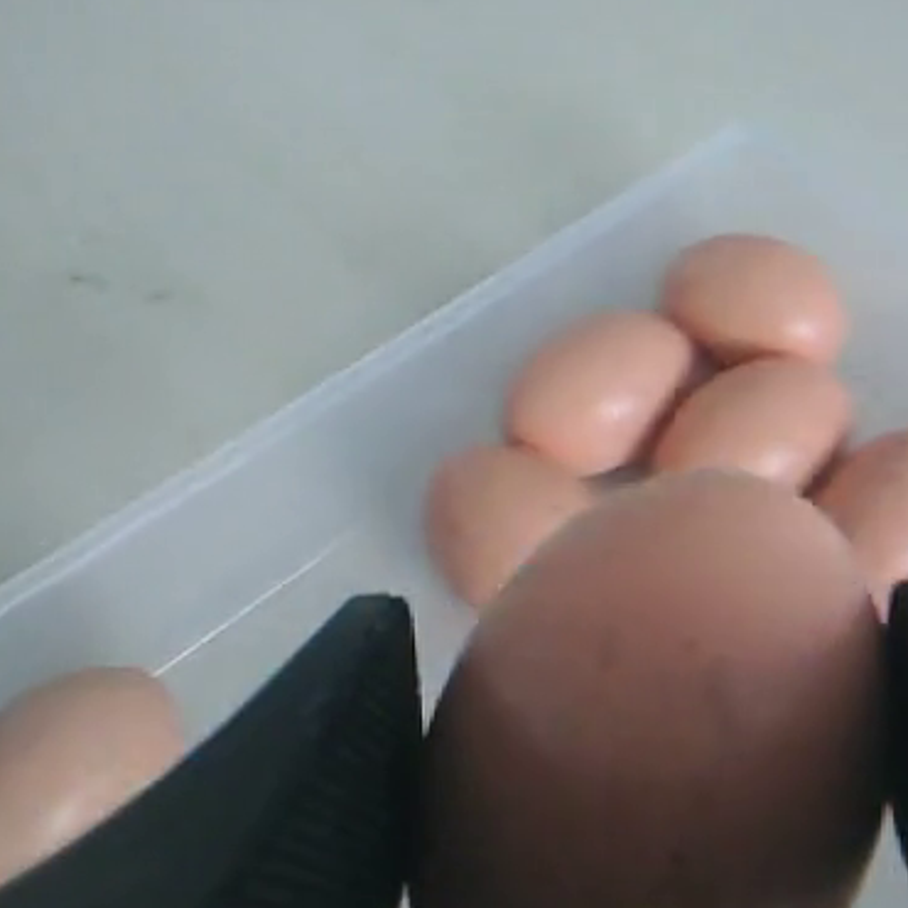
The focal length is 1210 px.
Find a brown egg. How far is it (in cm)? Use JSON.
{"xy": [654, 781], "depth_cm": 9.3}
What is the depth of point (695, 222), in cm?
42.1
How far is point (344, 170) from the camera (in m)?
0.431
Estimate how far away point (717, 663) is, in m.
0.097
